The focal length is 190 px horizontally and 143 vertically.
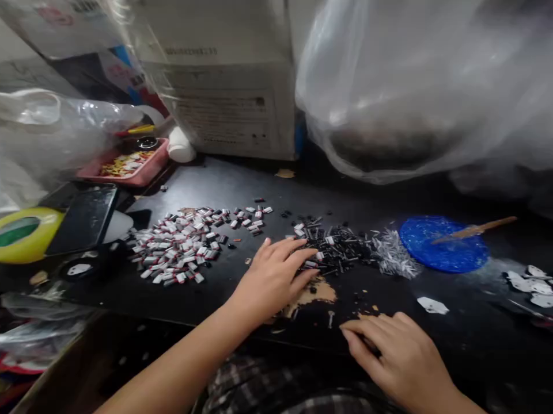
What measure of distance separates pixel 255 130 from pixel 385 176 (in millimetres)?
295

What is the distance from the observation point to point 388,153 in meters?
0.397

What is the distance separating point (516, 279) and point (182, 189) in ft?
2.109

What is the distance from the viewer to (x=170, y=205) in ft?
1.375

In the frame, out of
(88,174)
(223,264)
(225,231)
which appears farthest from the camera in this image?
(88,174)

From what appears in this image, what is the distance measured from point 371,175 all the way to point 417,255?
207 millimetres

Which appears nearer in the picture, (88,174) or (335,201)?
(335,201)

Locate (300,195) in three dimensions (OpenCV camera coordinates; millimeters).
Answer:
(54, -34, 408)

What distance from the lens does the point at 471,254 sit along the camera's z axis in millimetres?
278

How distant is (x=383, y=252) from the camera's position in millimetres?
296

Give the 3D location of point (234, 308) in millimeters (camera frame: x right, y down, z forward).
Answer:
(-47, 159, 220)

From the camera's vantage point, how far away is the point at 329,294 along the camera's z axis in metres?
0.272

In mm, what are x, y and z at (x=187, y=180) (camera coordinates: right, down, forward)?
(-216, -87, 471)

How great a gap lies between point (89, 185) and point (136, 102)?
17.60 inches

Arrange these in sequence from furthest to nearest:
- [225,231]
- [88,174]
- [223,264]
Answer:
[88,174] > [225,231] > [223,264]

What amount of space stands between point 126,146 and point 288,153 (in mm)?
429

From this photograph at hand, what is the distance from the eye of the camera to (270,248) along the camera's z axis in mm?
277

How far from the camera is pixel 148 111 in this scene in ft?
1.744

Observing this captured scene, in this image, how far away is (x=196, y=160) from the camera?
0.524 m

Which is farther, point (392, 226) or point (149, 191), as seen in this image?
point (149, 191)

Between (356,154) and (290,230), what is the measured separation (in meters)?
0.283

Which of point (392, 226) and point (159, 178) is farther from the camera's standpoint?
point (159, 178)

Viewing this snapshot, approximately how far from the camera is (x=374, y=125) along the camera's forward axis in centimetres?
34.6
